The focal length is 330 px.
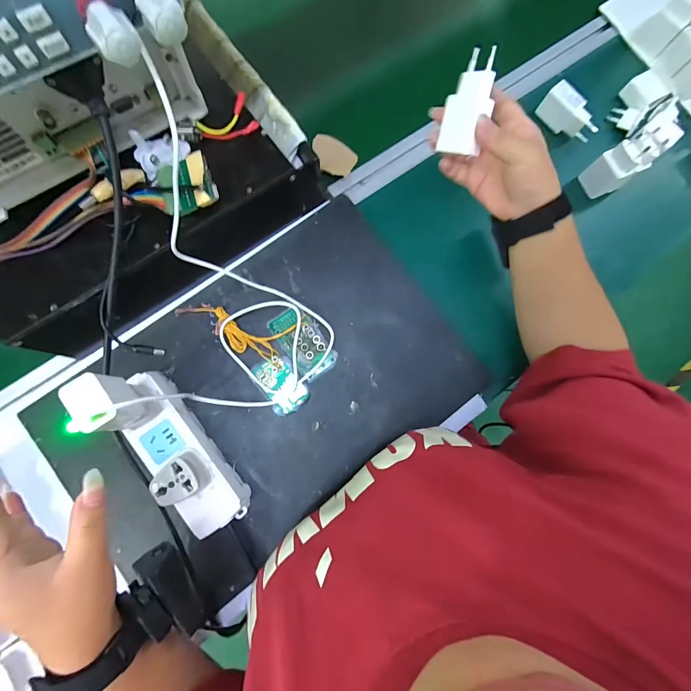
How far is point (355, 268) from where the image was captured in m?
0.402

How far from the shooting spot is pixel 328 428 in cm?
37.5

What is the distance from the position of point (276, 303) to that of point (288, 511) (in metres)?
0.228

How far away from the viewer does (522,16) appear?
3.570ft

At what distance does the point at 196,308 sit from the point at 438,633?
1.163 feet

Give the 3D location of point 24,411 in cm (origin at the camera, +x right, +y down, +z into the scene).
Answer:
(-34.1, 7.0, 35.4)

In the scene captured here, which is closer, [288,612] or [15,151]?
[288,612]

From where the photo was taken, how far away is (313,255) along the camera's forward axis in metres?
0.403

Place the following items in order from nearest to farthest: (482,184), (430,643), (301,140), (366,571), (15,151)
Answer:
(430,643)
(366,571)
(15,151)
(482,184)
(301,140)

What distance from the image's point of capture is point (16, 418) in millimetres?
356

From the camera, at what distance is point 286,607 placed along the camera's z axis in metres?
0.228

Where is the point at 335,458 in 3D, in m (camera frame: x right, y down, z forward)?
(-0.011, 0.126, 0.369)

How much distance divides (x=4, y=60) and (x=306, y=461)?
369 millimetres

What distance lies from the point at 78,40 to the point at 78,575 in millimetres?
325

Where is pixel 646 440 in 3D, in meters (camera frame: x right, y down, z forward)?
(0.184, 0.058, 0.203)

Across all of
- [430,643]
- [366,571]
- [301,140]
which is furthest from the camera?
[301,140]

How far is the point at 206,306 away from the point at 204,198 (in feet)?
0.439

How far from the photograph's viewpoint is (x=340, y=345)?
39.0 cm

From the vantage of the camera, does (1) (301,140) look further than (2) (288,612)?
Yes

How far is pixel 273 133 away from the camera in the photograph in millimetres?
398

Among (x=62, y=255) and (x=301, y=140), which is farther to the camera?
(x=301, y=140)

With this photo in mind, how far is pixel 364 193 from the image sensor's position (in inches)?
17.02

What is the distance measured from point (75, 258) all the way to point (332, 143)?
0.320m
